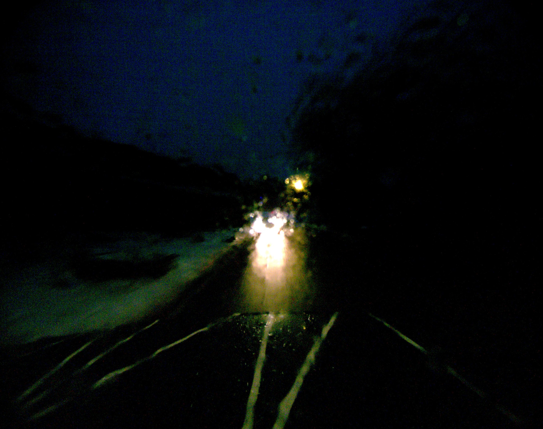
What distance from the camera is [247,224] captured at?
97.6 ft

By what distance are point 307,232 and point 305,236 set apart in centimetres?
309

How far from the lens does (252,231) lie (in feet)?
62.1

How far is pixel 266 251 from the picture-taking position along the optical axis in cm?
879

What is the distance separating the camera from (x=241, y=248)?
972cm

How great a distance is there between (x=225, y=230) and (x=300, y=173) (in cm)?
1167

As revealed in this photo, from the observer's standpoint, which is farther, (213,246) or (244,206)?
(244,206)

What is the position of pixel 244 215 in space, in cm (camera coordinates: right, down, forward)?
(-431, -23, 2923)

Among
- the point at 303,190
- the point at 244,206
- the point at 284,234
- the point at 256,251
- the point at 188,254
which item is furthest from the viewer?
the point at 244,206

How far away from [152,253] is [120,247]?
249cm

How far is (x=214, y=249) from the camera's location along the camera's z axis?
365 inches

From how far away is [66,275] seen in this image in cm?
458

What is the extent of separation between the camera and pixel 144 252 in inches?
318

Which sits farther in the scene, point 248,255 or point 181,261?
point 248,255

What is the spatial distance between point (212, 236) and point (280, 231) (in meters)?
5.26

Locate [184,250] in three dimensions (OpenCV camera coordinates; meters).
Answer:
(-4.03, 1.55, 8.76)

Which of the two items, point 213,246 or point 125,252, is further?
point 213,246

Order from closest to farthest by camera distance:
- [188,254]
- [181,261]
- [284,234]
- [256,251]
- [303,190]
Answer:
[181,261]
[188,254]
[256,251]
[284,234]
[303,190]

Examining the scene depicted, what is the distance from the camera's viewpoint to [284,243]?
9.16m

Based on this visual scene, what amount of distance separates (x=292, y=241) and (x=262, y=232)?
23.5ft

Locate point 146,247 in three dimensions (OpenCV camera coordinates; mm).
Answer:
(-6027, 1489, 9125)

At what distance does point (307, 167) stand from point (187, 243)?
28.8ft

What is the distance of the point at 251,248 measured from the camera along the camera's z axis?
9.80 meters
